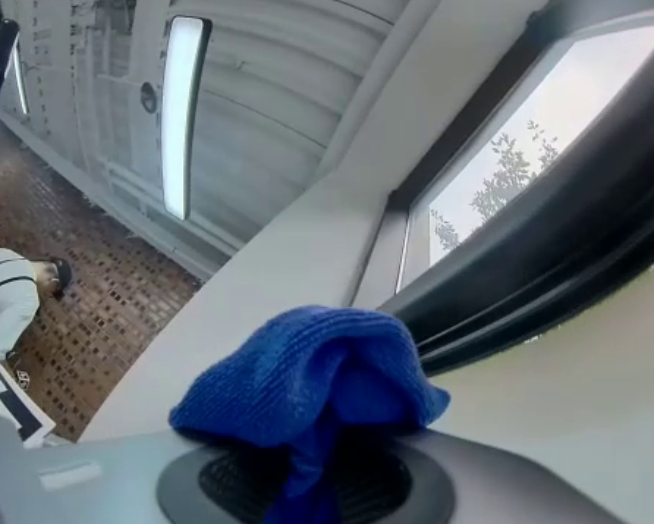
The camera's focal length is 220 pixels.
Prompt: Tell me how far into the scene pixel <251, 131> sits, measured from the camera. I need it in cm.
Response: roughly 129.4 cm

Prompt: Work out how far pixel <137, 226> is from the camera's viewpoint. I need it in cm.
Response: roughly 164.4 cm

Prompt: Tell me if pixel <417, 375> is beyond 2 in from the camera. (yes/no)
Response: yes

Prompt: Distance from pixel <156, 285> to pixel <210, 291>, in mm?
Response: roughly 1639 mm

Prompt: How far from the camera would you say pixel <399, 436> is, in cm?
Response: roughly 6.4 cm

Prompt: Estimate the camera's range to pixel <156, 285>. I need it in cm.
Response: roughly 152.3 cm

